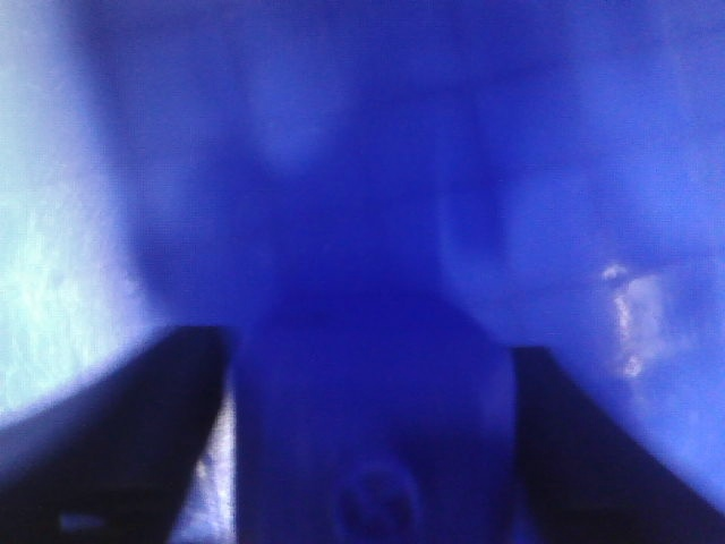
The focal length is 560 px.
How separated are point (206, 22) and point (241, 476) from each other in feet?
0.35

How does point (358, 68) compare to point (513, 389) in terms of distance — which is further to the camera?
point (358, 68)

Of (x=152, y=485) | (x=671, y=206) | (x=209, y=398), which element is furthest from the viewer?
(x=671, y=206)

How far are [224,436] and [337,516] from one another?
0.05m

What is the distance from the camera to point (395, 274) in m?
0.15

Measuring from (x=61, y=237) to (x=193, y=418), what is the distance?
76 mm

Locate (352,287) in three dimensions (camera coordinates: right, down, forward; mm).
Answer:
(1, 11, 154)

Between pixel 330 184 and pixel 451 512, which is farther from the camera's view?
pixel 330 184

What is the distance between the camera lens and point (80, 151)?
0.467 ft

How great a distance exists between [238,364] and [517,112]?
10.6cm

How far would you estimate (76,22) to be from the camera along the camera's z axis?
0.456ft

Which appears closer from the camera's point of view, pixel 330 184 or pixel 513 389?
pixel 513 389

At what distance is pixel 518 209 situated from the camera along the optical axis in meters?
0.15

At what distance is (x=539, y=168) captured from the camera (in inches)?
6.06

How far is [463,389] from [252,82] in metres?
0.09

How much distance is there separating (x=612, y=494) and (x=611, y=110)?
0.10 m

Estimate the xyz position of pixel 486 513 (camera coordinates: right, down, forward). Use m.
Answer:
(0.020, 0.039, 0.084)

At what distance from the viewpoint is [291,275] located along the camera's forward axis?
0.15 meters

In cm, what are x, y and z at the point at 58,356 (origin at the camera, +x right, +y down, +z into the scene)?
(-7.3, 2.7, 14.2)

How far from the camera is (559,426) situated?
0.268ft

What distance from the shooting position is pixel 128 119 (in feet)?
0.46

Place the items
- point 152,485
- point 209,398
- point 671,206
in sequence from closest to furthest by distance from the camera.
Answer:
1. point 152,485
2. point 209,398
3. point 671,206

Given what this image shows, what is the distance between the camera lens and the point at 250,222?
153mm
